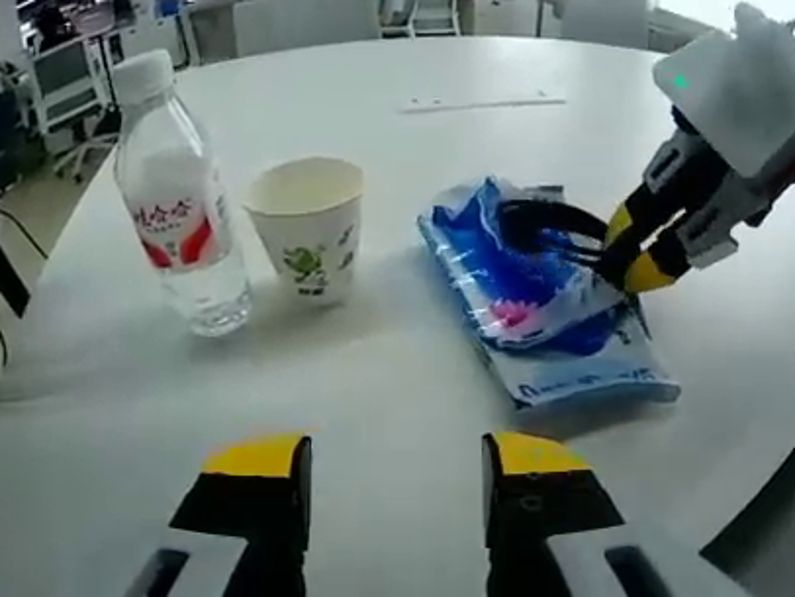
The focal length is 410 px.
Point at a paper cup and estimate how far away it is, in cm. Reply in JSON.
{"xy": [304, 228], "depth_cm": 22.5}
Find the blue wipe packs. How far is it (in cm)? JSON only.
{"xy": [531, 304], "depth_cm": 24.4}
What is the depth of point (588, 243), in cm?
31.0
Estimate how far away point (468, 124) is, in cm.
52.5
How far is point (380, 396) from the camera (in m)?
0.221
